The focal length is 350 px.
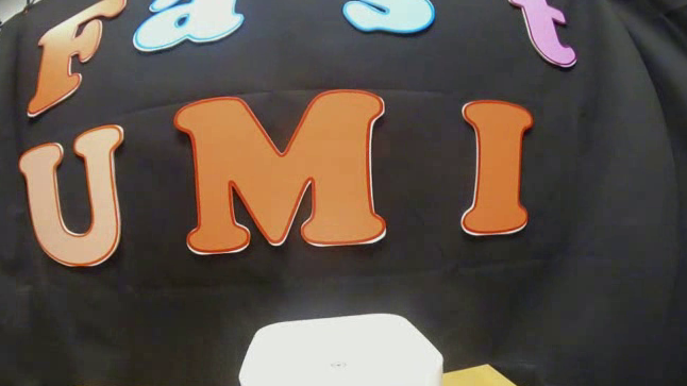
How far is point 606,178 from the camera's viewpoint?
59.2cm

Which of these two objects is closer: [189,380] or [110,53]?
[110,53]

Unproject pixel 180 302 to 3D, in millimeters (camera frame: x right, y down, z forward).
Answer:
(-312, 222, 564)

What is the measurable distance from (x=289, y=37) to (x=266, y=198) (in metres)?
0.33

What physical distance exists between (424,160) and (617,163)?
1.486 ft

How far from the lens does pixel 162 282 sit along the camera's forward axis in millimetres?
556

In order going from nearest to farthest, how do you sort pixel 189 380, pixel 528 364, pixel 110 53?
pixel 110 53
pixel 189 380
pixel 528 364

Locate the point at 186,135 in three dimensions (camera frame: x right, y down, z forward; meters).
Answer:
(-0.264, -0.123, 0.539)

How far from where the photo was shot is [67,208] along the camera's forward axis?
0.52 metres

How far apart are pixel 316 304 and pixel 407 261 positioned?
0.630 feet

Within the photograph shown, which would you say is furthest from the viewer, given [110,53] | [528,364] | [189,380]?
[528,364]

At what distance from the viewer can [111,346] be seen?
55.3 cm

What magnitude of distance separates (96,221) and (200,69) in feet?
1.22

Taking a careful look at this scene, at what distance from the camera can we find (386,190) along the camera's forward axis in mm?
588

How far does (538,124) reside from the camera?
0.61 meters

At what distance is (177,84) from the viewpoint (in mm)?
534

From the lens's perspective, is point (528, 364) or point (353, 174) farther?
point (528, 364)

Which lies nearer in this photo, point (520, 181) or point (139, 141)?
point (139, 141)

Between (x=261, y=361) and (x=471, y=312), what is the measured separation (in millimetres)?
502

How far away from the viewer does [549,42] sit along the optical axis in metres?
0.60

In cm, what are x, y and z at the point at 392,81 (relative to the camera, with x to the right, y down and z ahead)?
(8.6, -22.9, 57.7)

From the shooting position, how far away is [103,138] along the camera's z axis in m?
0.52

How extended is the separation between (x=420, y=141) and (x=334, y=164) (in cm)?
15.8
